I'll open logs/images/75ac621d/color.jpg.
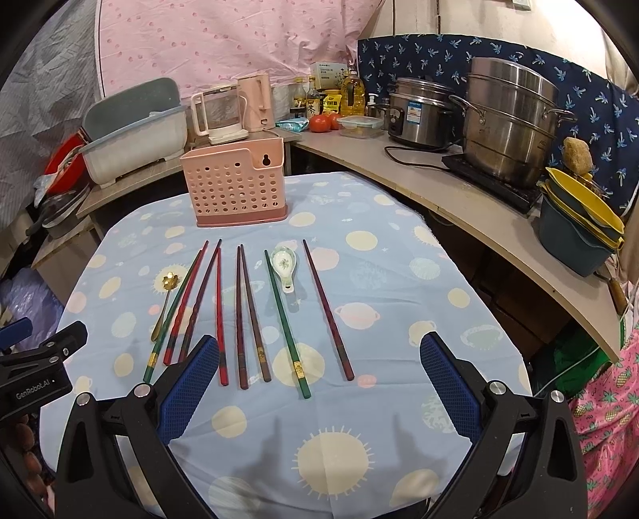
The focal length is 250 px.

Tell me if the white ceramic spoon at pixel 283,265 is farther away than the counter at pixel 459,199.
no
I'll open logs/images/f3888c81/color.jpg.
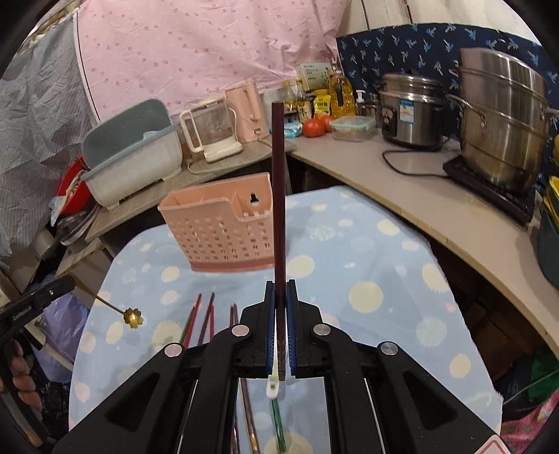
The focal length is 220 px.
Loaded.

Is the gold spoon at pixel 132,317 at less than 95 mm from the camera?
no
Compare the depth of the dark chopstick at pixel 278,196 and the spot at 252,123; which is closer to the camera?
Should be the dark chopstick at pixel 278,196.
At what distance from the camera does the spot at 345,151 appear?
Roughly 652 mm from the viewpoint.
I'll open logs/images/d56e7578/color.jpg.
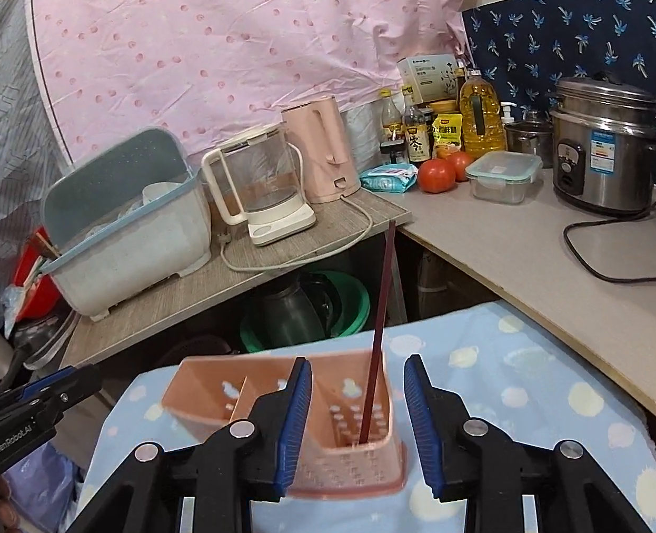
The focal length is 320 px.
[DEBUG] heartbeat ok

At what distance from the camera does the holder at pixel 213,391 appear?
Somewhere near 292 mm.
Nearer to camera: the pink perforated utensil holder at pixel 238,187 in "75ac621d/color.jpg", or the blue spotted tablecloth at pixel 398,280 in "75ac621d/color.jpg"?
That's the blue spotted tablecloth.
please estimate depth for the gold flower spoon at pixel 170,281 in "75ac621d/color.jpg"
It's roughly 329 mm from the lens.
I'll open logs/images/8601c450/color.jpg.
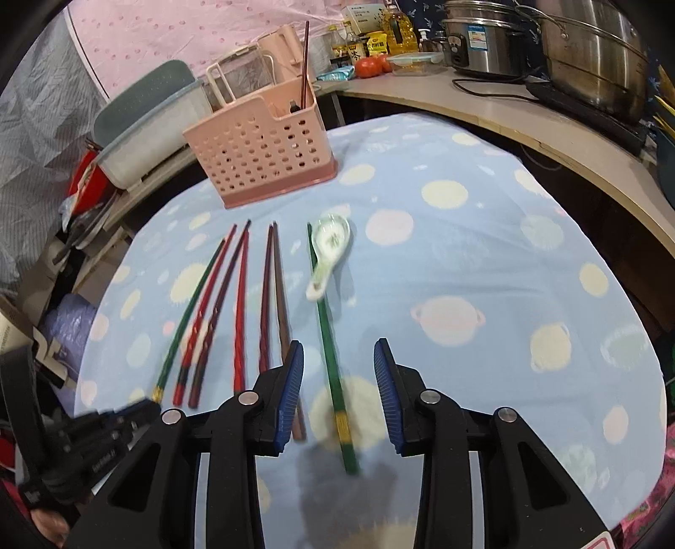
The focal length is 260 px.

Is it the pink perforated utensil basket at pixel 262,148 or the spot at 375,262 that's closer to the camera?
It looks like the spot at 375,262 is nearer.
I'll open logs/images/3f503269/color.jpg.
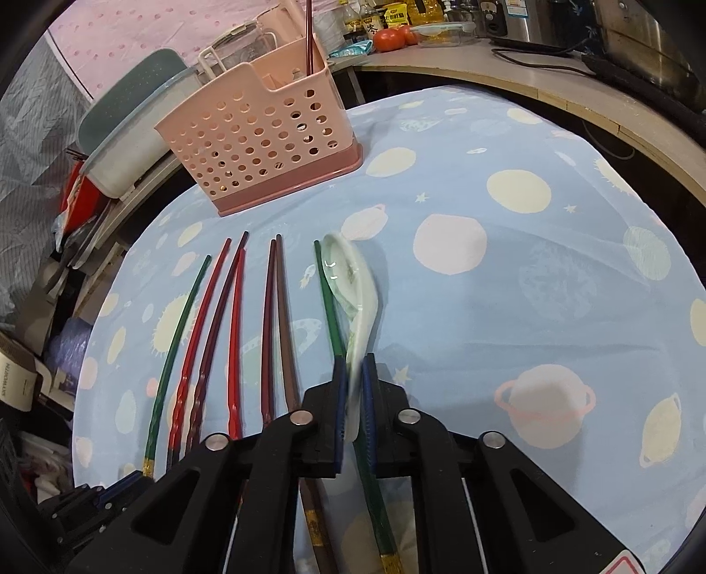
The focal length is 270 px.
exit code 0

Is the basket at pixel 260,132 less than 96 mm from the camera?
no
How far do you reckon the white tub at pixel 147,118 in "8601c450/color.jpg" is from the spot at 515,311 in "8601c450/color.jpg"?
It's about 871 mm.
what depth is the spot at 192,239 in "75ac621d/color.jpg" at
It's roughly 421 mm from the lens.
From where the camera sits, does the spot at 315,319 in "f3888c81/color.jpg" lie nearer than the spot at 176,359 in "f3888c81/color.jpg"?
no
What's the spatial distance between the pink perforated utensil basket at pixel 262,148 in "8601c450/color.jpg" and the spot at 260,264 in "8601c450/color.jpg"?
Roughly 163 mm.
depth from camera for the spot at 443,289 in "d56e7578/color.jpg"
I'd estimate 807 mm.
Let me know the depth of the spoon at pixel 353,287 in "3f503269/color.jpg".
Depth: 158 mm.
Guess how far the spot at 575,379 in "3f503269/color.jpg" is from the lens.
About 96 mm.
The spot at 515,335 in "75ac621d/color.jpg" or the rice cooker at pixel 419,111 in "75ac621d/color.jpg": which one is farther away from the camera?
The rice cooker at pixel 419,111 in "75ac621d/color.jpg" is farther.
